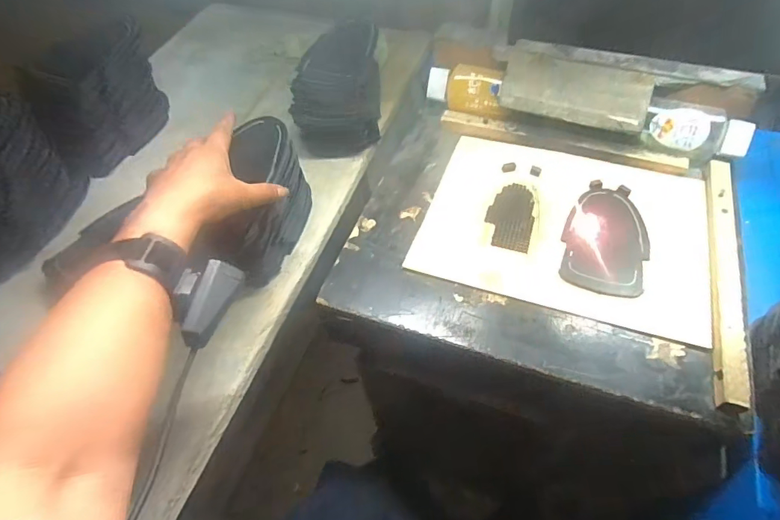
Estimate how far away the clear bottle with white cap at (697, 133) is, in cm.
58.4
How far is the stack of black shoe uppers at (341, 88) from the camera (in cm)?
67.4
